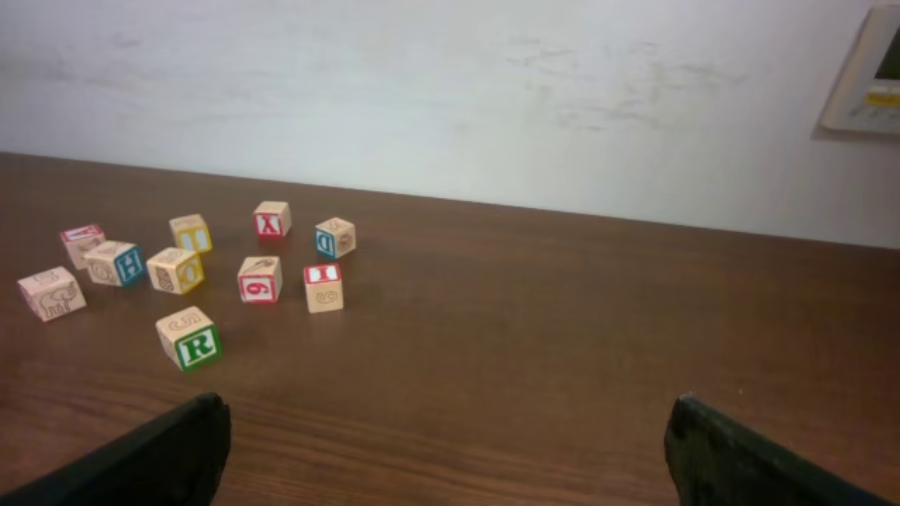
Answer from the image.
To line up with the gripper, the blue-printed cube located at [114, 260] should be shifted sideways, as seen in the image, to the right.
Direction to move the gripper sideways, toward the plain-faced block located at [51, 290]: left.
